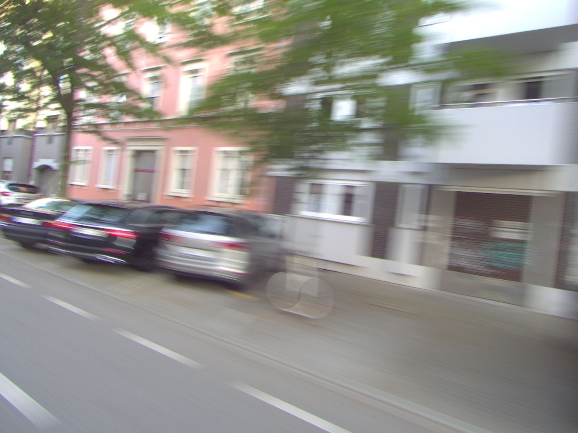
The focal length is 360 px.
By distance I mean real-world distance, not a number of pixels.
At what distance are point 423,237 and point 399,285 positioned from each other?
1488 millimetres

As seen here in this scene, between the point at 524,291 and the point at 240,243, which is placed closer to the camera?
the point at 240,243

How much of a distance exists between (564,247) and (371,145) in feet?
18.4

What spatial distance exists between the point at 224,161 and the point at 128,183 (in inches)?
252

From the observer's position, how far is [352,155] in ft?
18.1

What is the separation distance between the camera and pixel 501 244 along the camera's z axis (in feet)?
28.4

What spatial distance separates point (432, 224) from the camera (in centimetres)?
956

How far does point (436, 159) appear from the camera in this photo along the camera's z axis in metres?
8.35

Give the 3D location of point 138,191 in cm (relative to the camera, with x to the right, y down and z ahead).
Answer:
(-730, -116, 1798)

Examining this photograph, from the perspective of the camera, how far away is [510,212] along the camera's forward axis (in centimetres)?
861

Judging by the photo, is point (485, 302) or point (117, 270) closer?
point (117, 270)

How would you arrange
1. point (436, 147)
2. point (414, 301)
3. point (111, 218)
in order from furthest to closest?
point (414, 301)
point (111, 218)
point (436, 147)

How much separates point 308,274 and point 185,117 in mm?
3970

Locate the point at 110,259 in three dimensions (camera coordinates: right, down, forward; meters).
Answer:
(-3.43, 0.81, 7.07)

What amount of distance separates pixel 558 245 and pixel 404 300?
12.6 ft

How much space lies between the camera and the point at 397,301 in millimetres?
7714

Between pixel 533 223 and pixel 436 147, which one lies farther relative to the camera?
pixel 533 223

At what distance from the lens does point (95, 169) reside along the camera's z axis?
19764mm

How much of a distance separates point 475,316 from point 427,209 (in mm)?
3403

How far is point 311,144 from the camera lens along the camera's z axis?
23.1 ft

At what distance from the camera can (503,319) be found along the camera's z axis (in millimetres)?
7116

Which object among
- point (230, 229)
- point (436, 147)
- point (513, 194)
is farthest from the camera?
point (513, 194)

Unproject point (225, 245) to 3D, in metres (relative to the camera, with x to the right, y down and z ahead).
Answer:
(-1.16, 0.53, 6.73)
